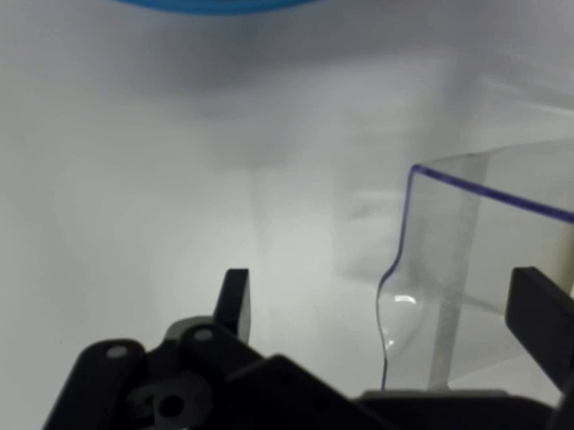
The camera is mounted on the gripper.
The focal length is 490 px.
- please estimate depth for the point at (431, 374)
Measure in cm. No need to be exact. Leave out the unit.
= 25
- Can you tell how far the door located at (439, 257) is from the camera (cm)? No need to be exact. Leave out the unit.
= 22
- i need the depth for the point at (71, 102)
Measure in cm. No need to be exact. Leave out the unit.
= 19
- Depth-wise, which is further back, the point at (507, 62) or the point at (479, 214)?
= point at (479, 214)
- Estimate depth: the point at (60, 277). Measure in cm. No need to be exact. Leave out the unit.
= 22
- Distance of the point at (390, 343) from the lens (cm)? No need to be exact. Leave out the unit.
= 24
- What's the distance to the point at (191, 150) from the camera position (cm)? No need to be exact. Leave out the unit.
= 20
